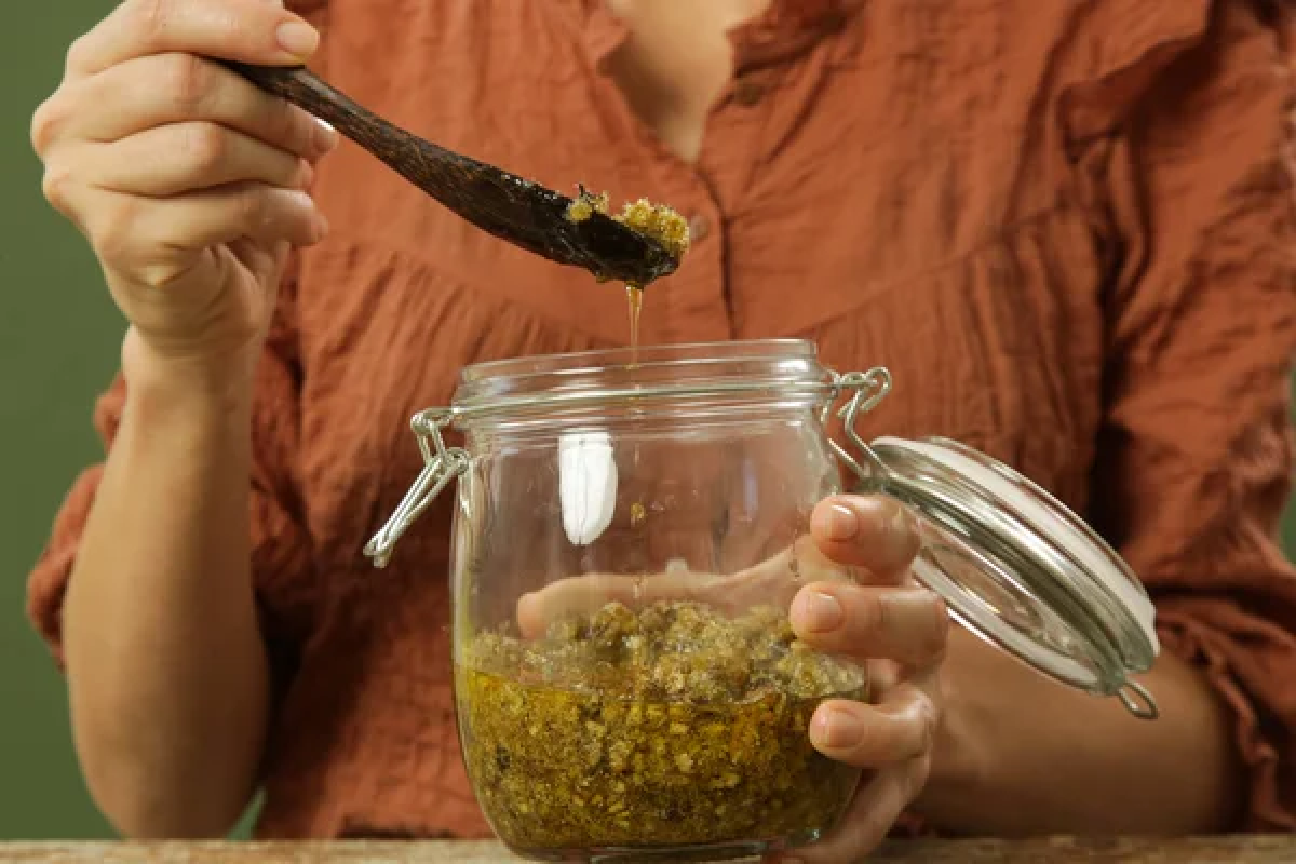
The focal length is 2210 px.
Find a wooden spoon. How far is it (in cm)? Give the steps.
Position in the image: (480, 186)
Endpoints: (221, 61), (657, 277)
Apparent span = √((657 - 221)² + (277 - 61)²) = 487 px
True span ≈ 13.7 cm
Distance from the camera = focal length · true span / apparent span = 2210 · 13.7 / 487 = 62.2 cm
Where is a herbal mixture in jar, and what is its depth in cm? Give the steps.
Position in the image: (651, 731)
Endpoints: (461, 726), (862, 696)
Apparent span = √((862 - 461)² + (726 - 696)²) = 402 px
True span ≈ 10.2 cm
Distance from the camera = focal length · true span / apparent span = 2210 · 10.2 / 402 = 56.1 cm
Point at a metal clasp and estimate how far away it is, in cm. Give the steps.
Position in the image: (424, 484)
Endpoints: (379, 567), (452, 411)
Apparent span = √((452 - 379)² + (567 - 411)²) = 172 px
True span ≈ 4.7 cm
Distance from the camera = focal length · true span / apparent span = 2210 · 4.7 / 172 = 60.4 cm
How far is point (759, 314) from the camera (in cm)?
80.8
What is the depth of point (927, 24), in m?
0.820
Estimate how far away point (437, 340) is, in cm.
80.6
